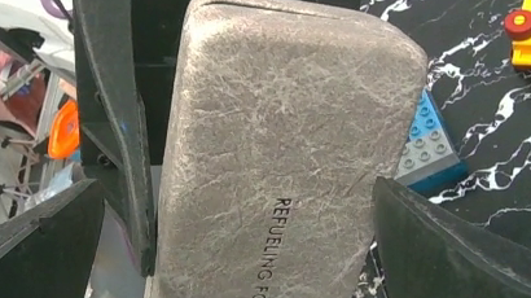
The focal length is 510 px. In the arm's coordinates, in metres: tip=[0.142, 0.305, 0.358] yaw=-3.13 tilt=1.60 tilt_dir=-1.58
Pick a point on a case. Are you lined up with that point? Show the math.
Case: pixel (281, 235)
Spot straight below the gripper: (236, 190)
Gap right in the picture ≈ 0.005 m
Gap up in the picture ≈ -0.009 m
Picture right, in the arm's axes = (cos(yaw), sin(yaw)) = (cos(-3.13), sin(-3.13)) = (-1.000, -0.012)
Picture up, in the arm's axes = (-sin(yaw), cos(yaw)) = (0.012, -1.000)
Move = gap right × picture right + gap up × picture up = 0.005 × (-1.000, -0.012) + (-0.009) × (0.012, -1.000) = (-0.005, 0.009) m
Target = tip + move = (0.142, 0.305) + (-0.005, 0.009) = (0.137, 0.314) m
Distance to move = √((-0.005)² + 0.009²) = 0.010 m
Lined up (within 0.02 m)? 0.010 < 0.02, so yes
